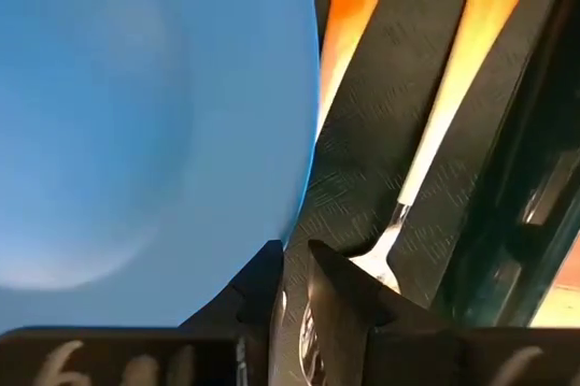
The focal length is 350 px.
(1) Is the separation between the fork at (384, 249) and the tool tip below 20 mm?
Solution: No
